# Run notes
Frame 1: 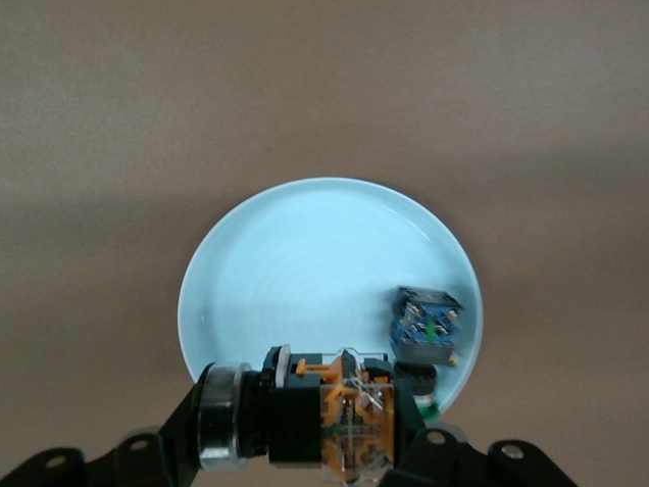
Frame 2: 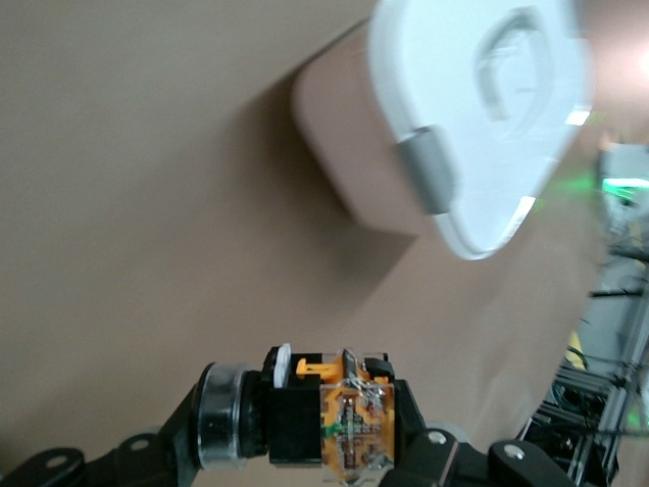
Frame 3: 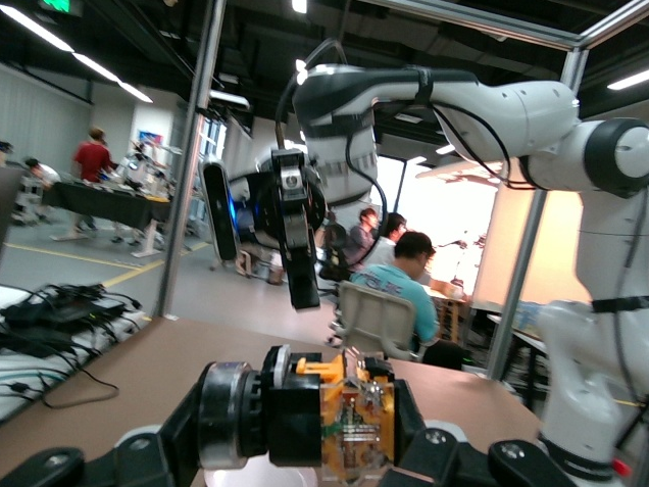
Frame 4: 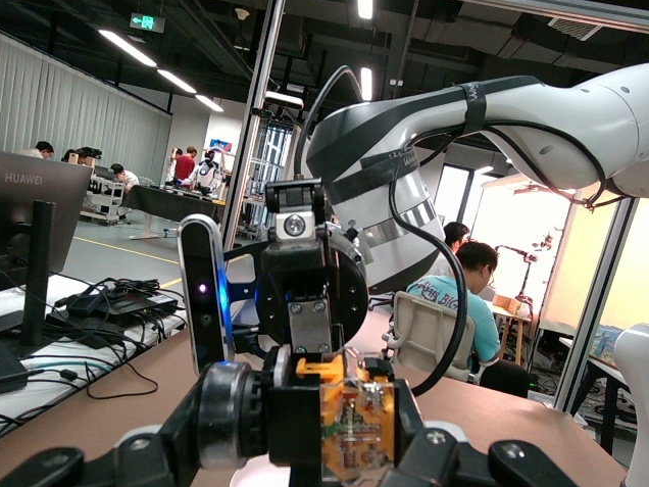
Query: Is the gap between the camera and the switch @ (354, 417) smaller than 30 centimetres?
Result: yes
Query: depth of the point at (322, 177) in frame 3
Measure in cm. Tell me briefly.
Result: Estimated at 47.5 centimetres.
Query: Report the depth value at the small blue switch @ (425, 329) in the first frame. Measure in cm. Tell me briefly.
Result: 22.8 centimetres or so.
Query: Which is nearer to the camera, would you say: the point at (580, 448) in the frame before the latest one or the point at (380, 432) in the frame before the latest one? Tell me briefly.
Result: The point at (380, 432) in the frame before the latest one sits closer.
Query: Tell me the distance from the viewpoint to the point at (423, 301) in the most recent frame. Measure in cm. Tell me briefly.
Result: The point at (423, 301) in the most recent frame sits about 204.1 centimetres away.
